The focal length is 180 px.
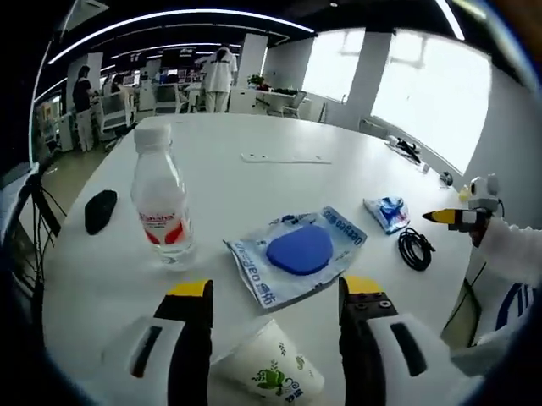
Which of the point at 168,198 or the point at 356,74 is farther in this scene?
the point at 356,74

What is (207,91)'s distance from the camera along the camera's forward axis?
6.709ft

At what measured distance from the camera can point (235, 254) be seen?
0.208 m

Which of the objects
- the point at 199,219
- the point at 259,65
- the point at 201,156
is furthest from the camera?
the point at 259,65

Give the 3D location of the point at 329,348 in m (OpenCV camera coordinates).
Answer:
(0.062, 0.173, 0.149)

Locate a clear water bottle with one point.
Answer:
[163,203]

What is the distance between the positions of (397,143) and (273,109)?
262.3cm

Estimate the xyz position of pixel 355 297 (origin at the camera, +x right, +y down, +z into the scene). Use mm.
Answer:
(43, 52, 80)

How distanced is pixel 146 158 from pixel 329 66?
4.374m

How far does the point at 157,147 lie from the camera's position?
4.26 inches

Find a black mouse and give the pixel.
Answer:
(100, 210)

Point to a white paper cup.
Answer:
(269, 372)

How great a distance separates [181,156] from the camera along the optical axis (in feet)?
1.383

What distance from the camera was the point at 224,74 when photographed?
1.939 m

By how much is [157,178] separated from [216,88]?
8.464 ft

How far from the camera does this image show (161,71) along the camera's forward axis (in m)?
1.926

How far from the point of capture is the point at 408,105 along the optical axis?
5.784 feet

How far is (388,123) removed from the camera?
7.041 feet

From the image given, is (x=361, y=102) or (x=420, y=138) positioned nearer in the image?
(x=420, y=138)

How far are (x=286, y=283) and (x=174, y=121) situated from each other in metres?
0.812
